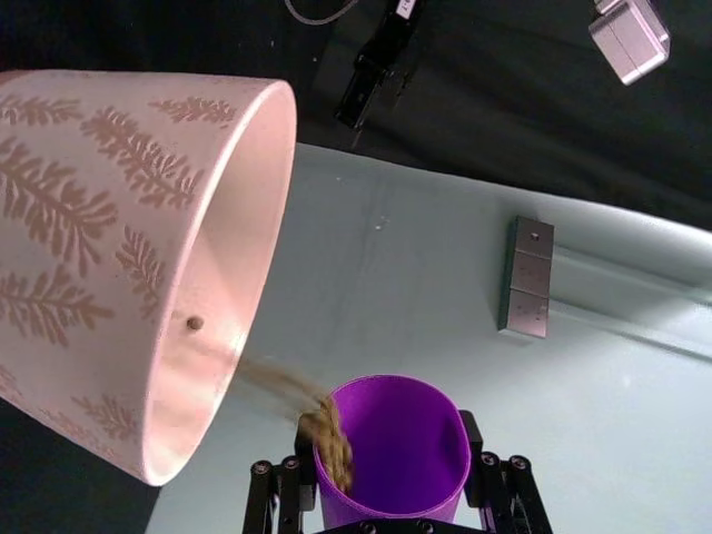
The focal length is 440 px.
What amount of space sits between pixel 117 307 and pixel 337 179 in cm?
89.9

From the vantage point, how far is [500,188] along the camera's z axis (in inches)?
40.24

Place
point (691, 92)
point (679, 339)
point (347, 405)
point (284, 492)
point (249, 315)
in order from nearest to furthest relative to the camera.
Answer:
point (284, 492)
point (347, 405)
point (249, 315)
point (691, 92)
point (679, 339)

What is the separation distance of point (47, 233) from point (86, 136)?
0.078ft

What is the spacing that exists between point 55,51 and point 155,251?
11.0 centimetres

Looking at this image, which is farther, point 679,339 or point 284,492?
point 679,339

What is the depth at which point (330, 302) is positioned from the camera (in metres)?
0.867

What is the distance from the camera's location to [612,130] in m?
0.860

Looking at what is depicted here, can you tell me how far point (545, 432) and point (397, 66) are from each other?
78.1 cm

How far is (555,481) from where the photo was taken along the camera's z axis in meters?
0.812

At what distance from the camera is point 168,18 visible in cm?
21.0

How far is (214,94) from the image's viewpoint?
108 millimetres

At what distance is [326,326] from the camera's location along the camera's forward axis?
2.783ft

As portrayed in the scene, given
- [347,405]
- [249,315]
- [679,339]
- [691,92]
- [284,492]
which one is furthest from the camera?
[679,339]

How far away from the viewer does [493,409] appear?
84.3 centimetres

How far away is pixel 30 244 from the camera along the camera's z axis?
0.092 m

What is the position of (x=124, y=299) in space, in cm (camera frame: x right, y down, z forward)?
(-4.7, 0.7, 8.8)

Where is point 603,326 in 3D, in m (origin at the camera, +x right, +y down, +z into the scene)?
(0.533, 0.127, 0.935)

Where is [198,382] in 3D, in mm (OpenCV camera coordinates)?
(-66, 48, 183)

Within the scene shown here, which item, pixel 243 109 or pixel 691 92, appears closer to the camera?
pixel 243 109

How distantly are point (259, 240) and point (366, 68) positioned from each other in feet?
0.557

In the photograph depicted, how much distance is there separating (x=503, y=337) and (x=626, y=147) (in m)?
0.462
